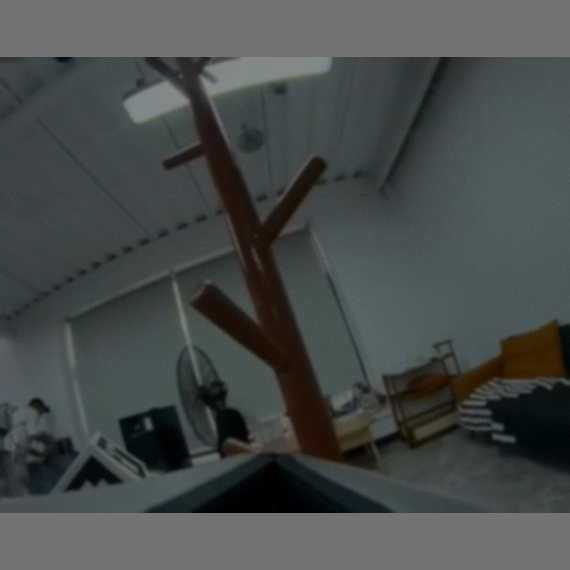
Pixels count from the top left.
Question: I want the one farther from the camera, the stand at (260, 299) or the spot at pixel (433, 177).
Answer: The spot at pixel (433, 177) is further away.

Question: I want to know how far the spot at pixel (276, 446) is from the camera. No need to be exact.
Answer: Roughly 1.7 meters.

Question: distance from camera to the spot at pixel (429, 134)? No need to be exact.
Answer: That's 1.9 meters.

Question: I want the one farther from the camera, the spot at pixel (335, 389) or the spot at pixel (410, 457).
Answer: The spot at pixel (335, 389).

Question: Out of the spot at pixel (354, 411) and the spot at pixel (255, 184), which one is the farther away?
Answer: The spot at pixel (255, 184) is deeper.

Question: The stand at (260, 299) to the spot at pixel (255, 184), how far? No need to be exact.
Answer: I get 2.5 meters.

